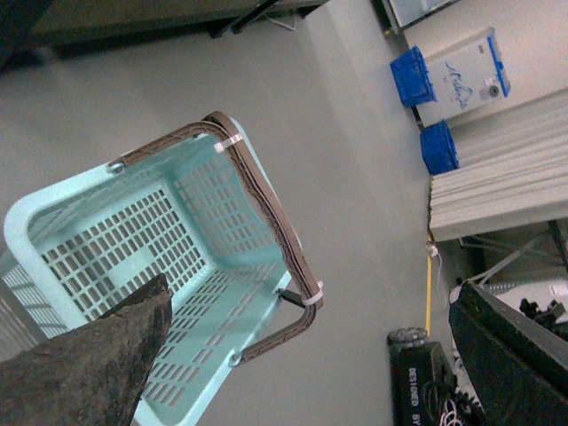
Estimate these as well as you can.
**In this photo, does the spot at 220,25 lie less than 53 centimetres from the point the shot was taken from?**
no

